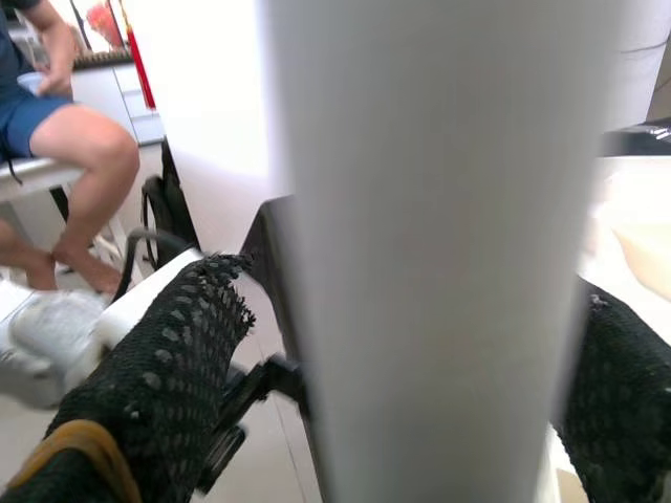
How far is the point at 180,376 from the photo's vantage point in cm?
6.5

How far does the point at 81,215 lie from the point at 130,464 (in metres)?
1.132

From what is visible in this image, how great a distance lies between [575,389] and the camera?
0.234 ft

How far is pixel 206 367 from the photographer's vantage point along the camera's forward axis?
7.2cm

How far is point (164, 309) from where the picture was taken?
7.2 centimetres

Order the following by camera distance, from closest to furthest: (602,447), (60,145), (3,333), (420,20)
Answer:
(420,20), (602,447), (3,333), (60,145)

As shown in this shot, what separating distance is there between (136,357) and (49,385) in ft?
0.592

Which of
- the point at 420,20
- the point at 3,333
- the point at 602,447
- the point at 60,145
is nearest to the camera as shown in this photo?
the point at 420,20

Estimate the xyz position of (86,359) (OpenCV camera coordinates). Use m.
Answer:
(-0.117, 0.053, 0.199)

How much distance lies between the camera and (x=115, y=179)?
3.309ft

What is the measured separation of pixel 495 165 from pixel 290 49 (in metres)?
0.028

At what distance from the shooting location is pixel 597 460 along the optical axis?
0.225 ft

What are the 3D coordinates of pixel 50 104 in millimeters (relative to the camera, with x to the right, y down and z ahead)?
(-650, -328, 964)

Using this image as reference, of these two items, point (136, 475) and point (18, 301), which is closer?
point (136, 475)

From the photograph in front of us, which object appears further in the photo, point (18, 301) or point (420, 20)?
point (18, 301)

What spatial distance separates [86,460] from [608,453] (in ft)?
0.250

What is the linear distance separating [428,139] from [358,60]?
0.039 ft

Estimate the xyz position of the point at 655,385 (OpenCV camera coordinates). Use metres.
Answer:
(0.046, 0.020, 0.060)

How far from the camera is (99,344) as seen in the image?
19.6 centimetres

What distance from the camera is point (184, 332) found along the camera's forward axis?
2.73 inches

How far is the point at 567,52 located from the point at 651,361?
47mm

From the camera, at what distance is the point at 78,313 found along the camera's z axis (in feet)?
0.708

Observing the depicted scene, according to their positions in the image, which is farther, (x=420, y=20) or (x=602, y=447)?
(x=602, y=447)
